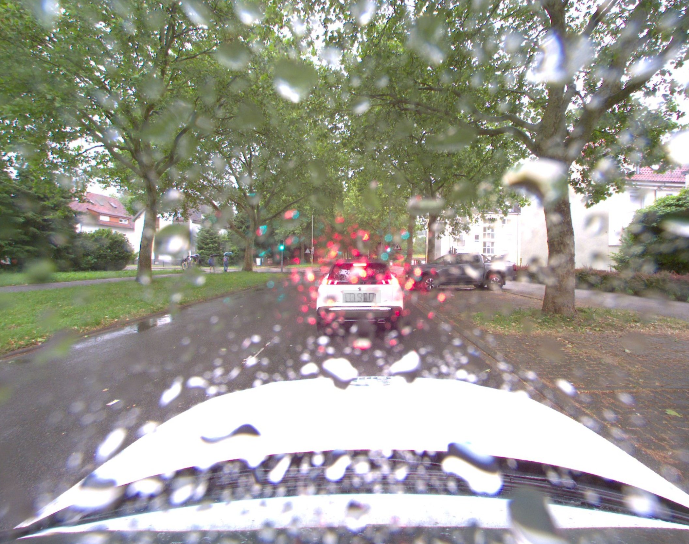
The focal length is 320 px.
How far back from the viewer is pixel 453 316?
26.1ft

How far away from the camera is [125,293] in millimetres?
11556

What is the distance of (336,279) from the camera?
6200 mm

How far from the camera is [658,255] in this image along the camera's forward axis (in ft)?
43.4

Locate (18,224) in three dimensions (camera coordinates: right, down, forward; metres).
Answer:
(-23.59, -3.44, 24.25)

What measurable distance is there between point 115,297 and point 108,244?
23.8 m

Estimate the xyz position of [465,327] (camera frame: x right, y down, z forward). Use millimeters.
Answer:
(2623, 1175, 6757)

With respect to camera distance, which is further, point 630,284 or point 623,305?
point 630,284

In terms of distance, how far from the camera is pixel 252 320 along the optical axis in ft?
26.2

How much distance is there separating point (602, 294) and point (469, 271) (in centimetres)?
520

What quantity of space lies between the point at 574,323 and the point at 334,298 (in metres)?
5.12

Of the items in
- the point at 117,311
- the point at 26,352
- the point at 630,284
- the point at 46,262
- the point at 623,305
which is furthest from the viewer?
the point at 46,262

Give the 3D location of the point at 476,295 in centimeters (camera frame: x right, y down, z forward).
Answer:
(558, 94, 1309)

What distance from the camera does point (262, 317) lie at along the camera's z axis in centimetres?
871

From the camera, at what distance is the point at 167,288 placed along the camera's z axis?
1407 cm

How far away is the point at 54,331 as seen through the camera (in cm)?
642

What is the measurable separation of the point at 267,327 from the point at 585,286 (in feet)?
51.4

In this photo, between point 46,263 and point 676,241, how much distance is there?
130ft

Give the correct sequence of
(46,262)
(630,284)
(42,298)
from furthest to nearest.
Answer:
(46,262) > (630,284) > (42,298)

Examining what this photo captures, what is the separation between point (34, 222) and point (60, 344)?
26.2 metres

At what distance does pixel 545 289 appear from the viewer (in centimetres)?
716

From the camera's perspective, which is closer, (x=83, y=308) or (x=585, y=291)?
(x=83, y=308)

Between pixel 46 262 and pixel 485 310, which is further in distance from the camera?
pixel 46 262
